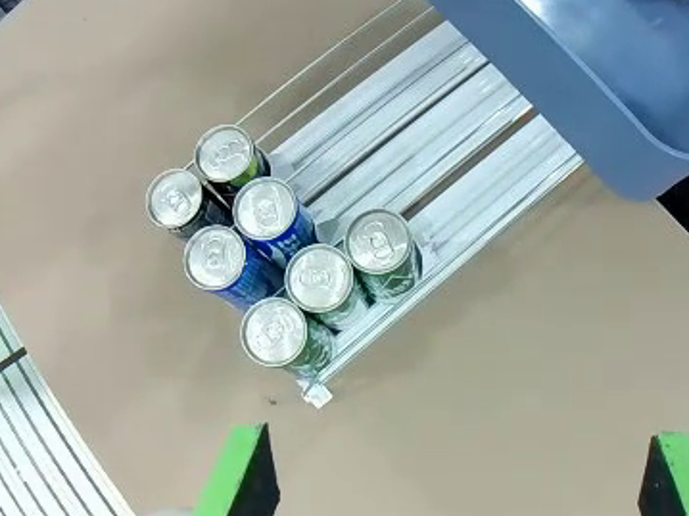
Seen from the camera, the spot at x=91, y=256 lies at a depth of 713 millimeters.
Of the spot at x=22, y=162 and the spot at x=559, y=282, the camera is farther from the spot at x=22, y=162.
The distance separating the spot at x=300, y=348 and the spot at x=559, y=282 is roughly 268 millimeters.
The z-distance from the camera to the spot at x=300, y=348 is 509 millimeters.
